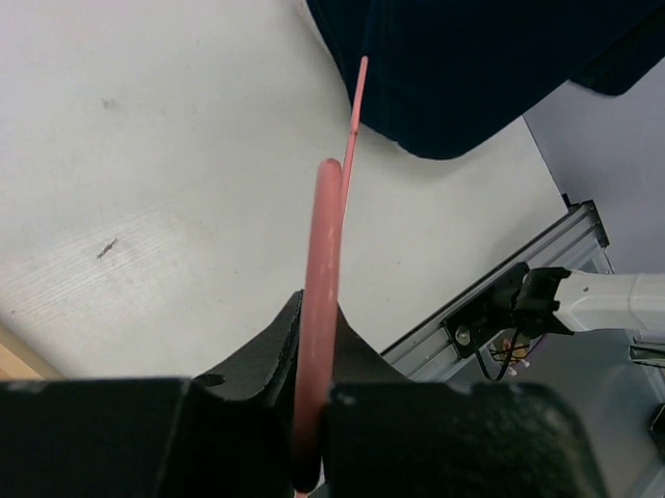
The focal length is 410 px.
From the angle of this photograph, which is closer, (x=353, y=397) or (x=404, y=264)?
(x=353, y=397)

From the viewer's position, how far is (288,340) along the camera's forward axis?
9.7 centimetres

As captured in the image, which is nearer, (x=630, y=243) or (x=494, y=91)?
(x=494, y=91)

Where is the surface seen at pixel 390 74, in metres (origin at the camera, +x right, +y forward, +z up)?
(0.070, 0.477, 0.211)

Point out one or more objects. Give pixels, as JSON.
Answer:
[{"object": "wire", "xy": [323, 260]}]

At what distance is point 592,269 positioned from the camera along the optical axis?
0.77m

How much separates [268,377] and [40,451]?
0.150ft

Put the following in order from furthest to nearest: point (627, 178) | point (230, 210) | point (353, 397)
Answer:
point (627, 178) → point (230, 210) → point (353, 397)

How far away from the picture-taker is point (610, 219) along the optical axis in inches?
29.89

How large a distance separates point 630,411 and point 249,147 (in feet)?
2.72

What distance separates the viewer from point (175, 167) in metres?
0.50

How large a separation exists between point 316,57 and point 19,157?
1.301ft

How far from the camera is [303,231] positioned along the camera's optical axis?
0.55 metres

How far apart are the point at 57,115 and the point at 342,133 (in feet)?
1.16

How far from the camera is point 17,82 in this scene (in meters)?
0.45

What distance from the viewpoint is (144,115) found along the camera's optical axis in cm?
49.3

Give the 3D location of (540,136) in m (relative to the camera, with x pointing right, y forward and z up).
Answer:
(0.410, 0.789, 0.229)

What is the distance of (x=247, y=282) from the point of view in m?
0.52
